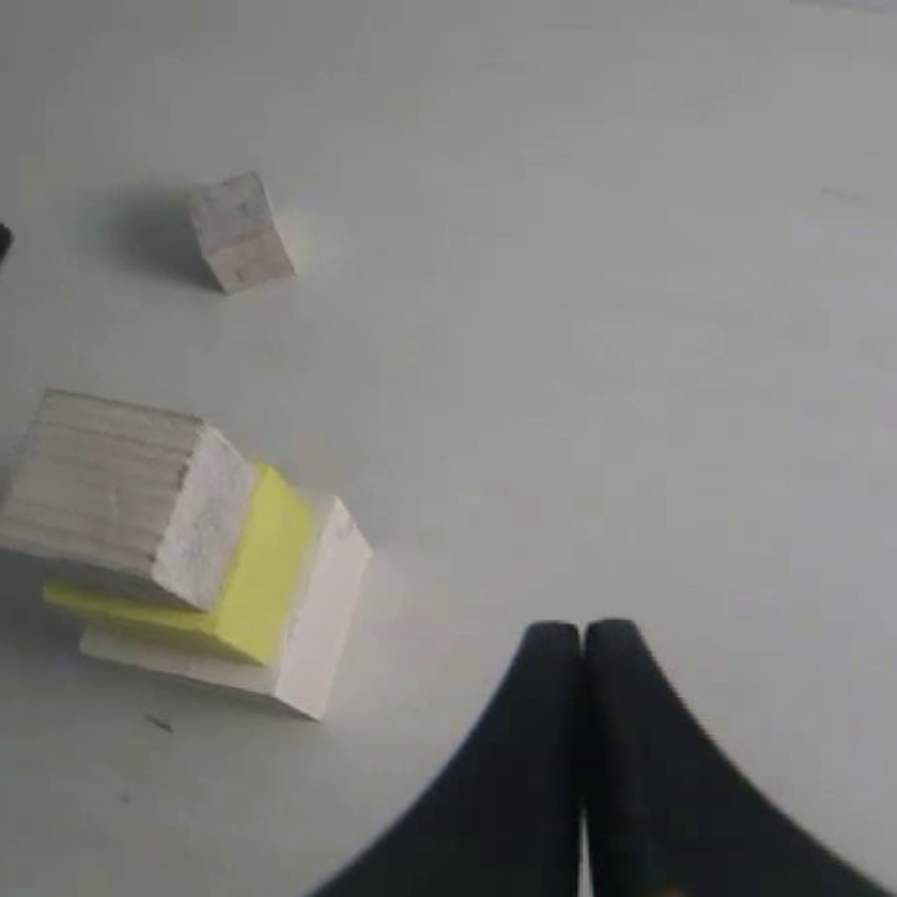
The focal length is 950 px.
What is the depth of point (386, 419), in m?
0.489
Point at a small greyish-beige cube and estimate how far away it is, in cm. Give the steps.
Location: (128, 493)
Edge pixels: (97, 585), (156, 410)
Apparent span = sqrt((156 - 97)**2 + (585 - 410)**2) = 185 px
Physical span ~ 5.5 cm
Distance from the camera = focal length * physical span / apparent span = 950 * 5.5 / 185 = 28.2 cm
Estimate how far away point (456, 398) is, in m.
0.494
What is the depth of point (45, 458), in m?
0.281
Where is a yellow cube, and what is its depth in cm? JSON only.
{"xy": [245, 628], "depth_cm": 33.8}
